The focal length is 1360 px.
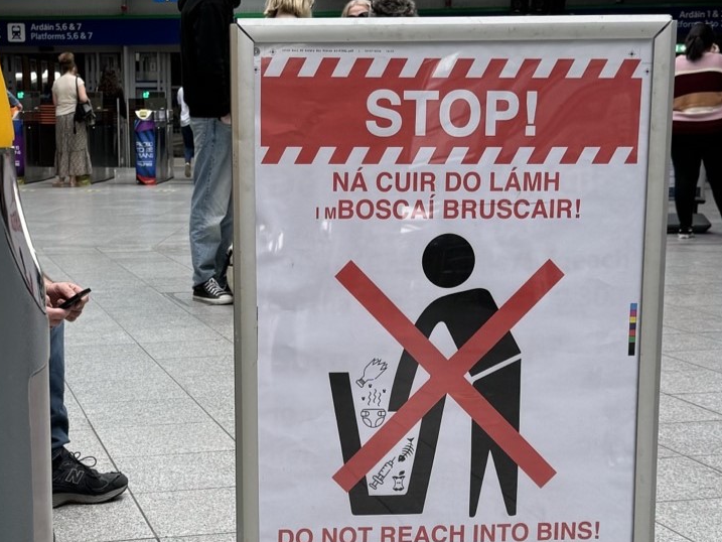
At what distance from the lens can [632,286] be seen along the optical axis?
2.68m

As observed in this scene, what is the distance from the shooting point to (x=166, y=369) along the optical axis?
643 centimetres

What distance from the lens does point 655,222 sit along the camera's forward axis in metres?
2.66

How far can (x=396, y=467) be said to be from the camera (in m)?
2.60

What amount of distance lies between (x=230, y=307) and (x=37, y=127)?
14.4m

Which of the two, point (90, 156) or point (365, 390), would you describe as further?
point (90, 156)

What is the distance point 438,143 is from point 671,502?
2.33 m

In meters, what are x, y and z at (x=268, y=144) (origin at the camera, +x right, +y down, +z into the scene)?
(-0.17, -0.23, 2.50)

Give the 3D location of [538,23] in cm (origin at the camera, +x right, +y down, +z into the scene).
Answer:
(32, -45, 256)

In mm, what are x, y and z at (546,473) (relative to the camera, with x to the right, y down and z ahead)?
(357, 394, 2663)

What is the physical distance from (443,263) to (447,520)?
49 centimetres

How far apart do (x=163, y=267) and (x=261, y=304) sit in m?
7.95

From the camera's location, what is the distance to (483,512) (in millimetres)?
2632

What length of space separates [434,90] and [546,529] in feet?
2.86

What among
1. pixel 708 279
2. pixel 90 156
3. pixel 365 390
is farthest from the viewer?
pixel 90 156

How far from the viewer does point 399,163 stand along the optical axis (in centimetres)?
256

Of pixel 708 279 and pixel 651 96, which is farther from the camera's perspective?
pixel 708 279

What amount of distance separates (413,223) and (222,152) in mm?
5581

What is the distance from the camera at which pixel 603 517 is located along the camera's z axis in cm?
269

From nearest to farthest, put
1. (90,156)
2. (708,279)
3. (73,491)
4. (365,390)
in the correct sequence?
(365,390) < (73,491) < (708,279) < (90,156)

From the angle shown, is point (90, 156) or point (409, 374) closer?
point (409, 374)

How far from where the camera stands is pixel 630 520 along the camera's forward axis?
2707 mm

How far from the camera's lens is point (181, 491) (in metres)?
4.43
